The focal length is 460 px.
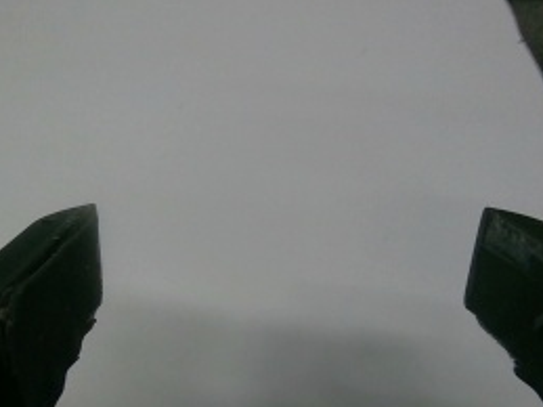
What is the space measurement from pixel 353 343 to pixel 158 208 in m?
0.101

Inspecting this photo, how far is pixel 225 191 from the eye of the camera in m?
0.210

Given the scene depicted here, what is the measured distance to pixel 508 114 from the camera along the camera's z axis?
0.247 metres

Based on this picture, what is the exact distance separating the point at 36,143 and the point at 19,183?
0.097 ft

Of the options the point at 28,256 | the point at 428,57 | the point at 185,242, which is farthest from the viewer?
the point at 428,57

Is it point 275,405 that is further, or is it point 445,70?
point 445,70

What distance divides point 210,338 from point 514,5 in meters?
1.923

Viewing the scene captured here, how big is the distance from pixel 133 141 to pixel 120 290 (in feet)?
0.295

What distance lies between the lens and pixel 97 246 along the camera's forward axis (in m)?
0.088

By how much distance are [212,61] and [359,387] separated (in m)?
0.210

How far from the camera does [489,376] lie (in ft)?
0.507

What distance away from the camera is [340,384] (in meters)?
0.152

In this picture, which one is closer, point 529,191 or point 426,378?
point 426,378

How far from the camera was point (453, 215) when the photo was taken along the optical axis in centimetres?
20.1

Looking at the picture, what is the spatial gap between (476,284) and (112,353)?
123 millimetres

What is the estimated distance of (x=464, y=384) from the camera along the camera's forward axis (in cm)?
15.3

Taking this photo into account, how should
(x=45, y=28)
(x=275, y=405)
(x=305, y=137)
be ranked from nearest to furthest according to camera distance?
(x=275, y=405) < (x=305, y=137) < (x=45, y=28)

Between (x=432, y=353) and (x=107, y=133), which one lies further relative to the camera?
(x=107, y=133)

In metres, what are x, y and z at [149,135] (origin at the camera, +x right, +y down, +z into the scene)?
(-0.065, -0.036, 0.237)

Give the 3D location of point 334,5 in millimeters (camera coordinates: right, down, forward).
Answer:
(44, -143, 333)

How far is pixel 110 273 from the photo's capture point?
0.590ft

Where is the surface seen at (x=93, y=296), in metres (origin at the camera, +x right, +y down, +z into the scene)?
(-0.034, 0.018, 0.085)

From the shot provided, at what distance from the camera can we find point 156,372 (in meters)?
0.154
